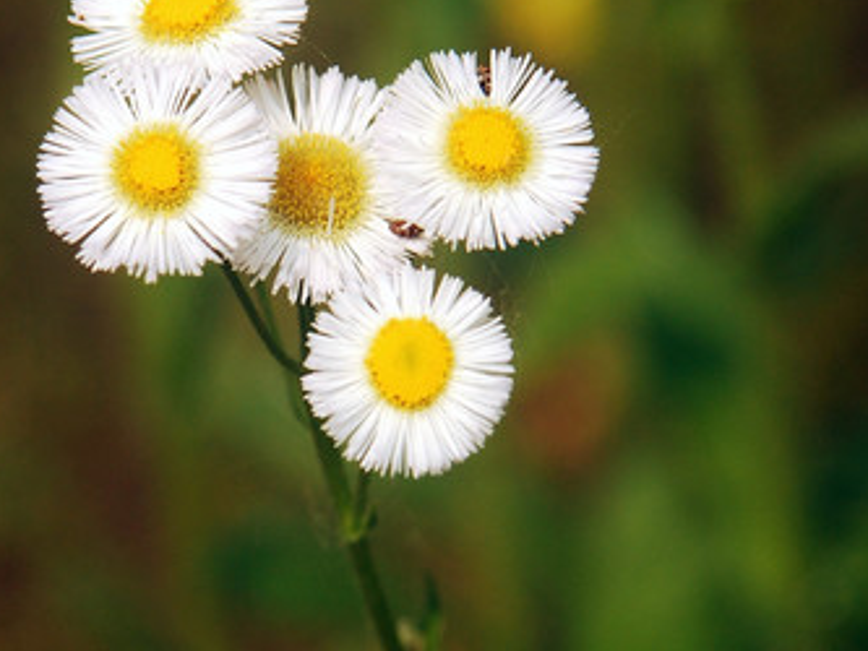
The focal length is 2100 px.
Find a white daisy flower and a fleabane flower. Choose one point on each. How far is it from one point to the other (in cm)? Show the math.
White daisy flower: at (191, 1), depth: about 15.4 cm
Fleabane flower: at (155, 173), depth: about 14.6 cm
Offset across the image: about 1.3 cm
Depth offset = 15.4 - 14.6 = 0.8 cm
Total distance = sqrt(offset across the image^2 + depth offset^2) = sqrt(1.3^2 + 0.8^2) = 1.5 cm
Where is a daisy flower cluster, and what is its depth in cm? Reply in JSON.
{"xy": [311, 183], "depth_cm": 15.1}
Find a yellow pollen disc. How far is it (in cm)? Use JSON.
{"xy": [319, 186], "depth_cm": 15.1}
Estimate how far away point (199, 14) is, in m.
0.153
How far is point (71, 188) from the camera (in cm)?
14.9
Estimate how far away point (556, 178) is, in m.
0.148
